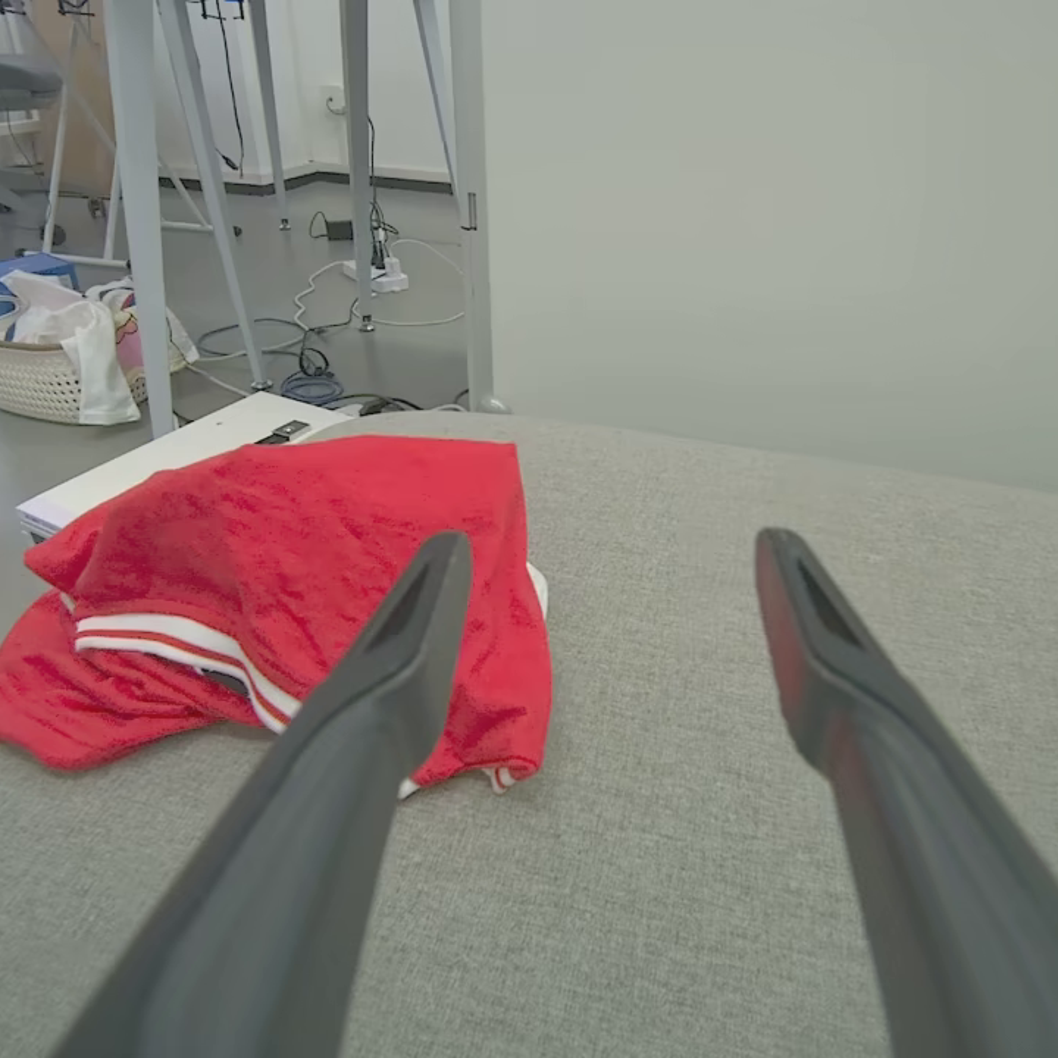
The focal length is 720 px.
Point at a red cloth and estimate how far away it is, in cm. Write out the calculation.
Pixel: (222, 575)
Edge pixels: (262, 725), (275, 446)
Size in the image = √((275 - 262)² + (725 - 446)²) = 279 px
Physical size ≈ 9.5 cm
Depth = focal length × physical size / size in the image = 720 × 9.5 / 279 = 24.5 cm
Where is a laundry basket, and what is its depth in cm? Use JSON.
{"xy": [27, 376], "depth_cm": 115.2}
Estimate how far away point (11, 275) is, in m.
1.22
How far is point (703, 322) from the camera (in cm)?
67.8
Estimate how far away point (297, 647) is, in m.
0.24
